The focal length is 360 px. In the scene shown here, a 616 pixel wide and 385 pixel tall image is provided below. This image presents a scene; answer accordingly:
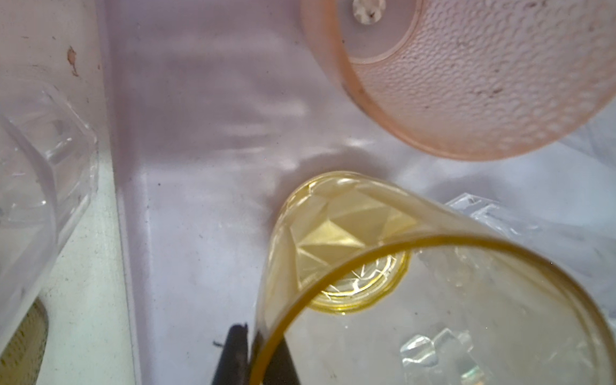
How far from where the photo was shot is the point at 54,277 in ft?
0.516

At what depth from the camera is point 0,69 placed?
0.398 feet

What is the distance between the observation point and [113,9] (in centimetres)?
11.8

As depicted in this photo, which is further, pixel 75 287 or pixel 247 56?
pixel 75 287

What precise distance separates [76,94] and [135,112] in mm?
26

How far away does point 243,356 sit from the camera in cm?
8.4

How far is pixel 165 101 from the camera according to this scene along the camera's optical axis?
5.41 inches

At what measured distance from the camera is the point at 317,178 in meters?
0.164

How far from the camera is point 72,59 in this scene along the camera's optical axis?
126 mm

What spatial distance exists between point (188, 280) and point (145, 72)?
3.63 inches

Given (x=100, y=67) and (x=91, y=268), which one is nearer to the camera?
(x=100, y=67)

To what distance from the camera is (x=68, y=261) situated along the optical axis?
156 mm

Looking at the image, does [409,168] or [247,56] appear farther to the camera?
[409,168]

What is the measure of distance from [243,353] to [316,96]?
0.326ft

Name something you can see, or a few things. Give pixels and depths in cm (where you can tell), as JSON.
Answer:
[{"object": "lavender tray", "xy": [207, 52], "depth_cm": 13.4}, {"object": "tilted amber-yellow glass", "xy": [402, 302]}]

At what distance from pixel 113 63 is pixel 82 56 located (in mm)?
16

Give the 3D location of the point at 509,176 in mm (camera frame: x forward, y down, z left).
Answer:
(182, -8, -90)

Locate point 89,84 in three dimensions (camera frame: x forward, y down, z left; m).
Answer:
(0.131, -0.041, 0.090)
